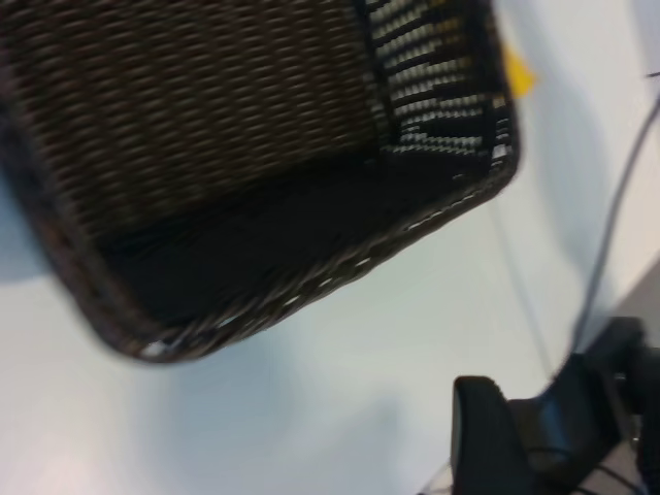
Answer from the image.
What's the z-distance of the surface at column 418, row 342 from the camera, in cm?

46.3 cm

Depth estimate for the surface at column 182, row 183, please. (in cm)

30.4 cm

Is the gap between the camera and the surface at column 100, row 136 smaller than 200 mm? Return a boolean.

false

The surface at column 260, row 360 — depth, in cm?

35.5 cm

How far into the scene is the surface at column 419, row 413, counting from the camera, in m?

0.464 m

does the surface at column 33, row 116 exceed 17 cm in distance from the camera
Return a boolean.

true

